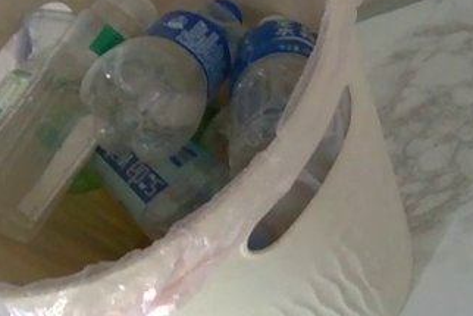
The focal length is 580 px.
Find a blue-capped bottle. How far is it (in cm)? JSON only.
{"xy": [147, 91], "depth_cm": 29.4}
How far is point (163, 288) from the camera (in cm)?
22.7
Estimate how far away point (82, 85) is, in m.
0.31
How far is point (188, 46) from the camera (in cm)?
31.7
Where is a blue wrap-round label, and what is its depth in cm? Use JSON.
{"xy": [190, 30], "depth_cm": 32.8}
